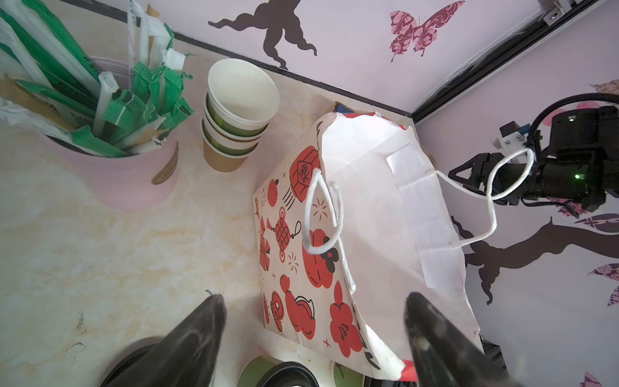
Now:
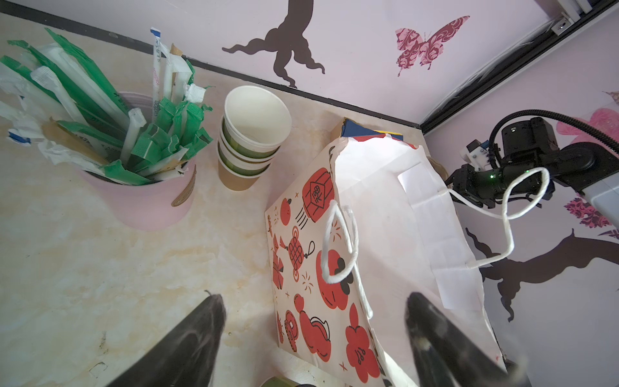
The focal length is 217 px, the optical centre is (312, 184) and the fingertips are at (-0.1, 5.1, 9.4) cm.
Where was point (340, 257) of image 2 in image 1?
[326, 235]
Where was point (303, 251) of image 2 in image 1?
[289, 231]
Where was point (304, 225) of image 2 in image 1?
[291, 205]
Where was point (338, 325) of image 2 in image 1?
[322, 303]
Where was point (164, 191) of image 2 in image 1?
[142, 165]
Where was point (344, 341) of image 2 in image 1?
[328, 318]
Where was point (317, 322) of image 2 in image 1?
[302, 301]
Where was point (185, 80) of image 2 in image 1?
[163, 45]
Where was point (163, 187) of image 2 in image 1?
[141, 161]
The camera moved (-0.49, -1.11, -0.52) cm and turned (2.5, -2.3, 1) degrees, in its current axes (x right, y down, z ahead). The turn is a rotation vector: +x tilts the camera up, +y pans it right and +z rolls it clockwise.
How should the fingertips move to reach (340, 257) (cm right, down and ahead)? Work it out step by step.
Same point in image 1: (326, 235)
Lens distortion: small, but non-square pixels can throw off triangulation
Depth ~ 19.3 cm
Right of the camera ~ 2.5 cm
Down from the camera ~ 6.1 cm
Offset = (right, down, depth) - fingertips = (2.5, 6.1, 19.3) - (-0.1, 5.1, 9.4) = (2.6, 1.0, 9.9) cm
Is that point where the fingertips would close? no
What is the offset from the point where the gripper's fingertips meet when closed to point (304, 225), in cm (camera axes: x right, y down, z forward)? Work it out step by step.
Same point in image 1: (291, 205)
Lens distortion: small, but non-square pixels can throw off triangulation
Depth ~ 26.7 cm
Right of the camera ~ -1.1 cm
Down from the camera ~ 4.7 cm
Offset = (right, down, depth) - fingertips = (-1.1, 4.7, 26.7) - (-0.1, 5.1, 9.4) = (-1.0, -0.4, 17.3) cm
Is that point where the fingertips would close? no
